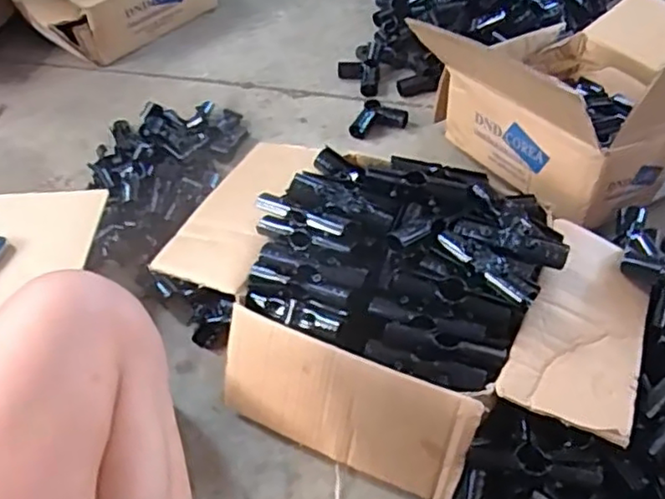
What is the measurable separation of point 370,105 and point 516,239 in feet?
1.740

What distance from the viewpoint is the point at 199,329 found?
2.910 ft

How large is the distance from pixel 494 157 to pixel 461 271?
0.340 metres

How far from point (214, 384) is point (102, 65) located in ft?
2.665

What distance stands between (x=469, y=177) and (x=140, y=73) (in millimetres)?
808

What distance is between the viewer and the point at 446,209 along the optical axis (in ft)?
2.595

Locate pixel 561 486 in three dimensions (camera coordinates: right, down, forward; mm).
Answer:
(231, 239, 642)

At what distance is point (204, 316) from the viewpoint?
899mm

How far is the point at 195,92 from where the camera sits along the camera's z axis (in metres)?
1.266

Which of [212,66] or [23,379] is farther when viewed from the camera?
[212,66]

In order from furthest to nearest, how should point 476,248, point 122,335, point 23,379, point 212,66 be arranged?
point 212,66 > point 476,248 > point 122,335 > point 23,379

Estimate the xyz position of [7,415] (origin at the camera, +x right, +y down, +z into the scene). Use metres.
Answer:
(-0.221, 0.113, 0.459)

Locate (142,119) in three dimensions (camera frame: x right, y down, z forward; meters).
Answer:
(-0.333, -0.229, 1.150)

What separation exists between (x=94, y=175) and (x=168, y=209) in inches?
6.39

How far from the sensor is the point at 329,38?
4.434 feet

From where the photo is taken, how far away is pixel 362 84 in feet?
3.971

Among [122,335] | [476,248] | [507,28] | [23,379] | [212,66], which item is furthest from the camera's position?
[212,66]

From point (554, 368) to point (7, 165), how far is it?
984mm

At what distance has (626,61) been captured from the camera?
109.8 centimetres

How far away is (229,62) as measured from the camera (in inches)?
52.21

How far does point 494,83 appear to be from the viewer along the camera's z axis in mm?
1036

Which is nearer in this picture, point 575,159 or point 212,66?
point 575,159

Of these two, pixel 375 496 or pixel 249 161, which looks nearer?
pixel 375 496
